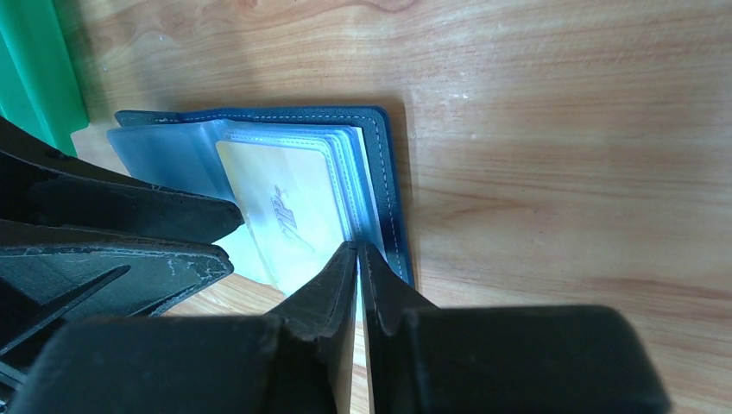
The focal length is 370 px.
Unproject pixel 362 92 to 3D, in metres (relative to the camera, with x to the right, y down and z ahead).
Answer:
(0.000, -0.038, 0.125)

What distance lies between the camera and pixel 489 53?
0.321 feet

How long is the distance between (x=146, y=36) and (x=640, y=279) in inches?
8.70

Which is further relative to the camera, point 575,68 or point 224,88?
point 224,88

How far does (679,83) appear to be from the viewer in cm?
8.0

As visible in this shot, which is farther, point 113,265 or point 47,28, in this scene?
point 47,28

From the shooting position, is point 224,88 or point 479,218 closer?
point 479,218

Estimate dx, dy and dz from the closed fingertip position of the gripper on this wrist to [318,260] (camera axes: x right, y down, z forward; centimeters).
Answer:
(-1.4, 0.7, 1.6)

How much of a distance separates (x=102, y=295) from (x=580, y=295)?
16.8 cm

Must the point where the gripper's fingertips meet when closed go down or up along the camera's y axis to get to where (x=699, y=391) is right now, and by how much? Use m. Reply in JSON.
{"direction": "down", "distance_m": 0.038}

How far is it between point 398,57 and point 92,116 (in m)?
0.24

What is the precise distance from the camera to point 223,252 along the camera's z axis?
14.5 centimetres

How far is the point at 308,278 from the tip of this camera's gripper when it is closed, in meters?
0.04

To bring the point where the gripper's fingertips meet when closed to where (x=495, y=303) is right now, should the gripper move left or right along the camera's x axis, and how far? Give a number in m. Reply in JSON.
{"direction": "right", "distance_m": 0.056}

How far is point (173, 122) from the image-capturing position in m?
0.19

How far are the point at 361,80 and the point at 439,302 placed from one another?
0.09 meters

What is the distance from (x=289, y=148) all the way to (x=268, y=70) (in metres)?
0.03

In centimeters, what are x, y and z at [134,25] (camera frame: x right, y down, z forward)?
(-11.0, -8.7, 17.7)

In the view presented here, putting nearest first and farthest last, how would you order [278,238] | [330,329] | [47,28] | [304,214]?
[330,329] < [304,214] < [278,238] < [47,28]

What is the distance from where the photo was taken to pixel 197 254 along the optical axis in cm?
13.8

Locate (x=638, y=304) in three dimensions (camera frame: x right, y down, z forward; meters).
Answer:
(0.081, 0.030, 0.108)

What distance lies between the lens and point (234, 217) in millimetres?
173

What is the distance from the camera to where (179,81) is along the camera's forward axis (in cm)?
17.8

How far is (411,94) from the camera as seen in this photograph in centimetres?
11.6

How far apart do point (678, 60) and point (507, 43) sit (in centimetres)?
3.6

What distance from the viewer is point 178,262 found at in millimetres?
137

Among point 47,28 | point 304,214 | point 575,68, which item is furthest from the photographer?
point 47,28
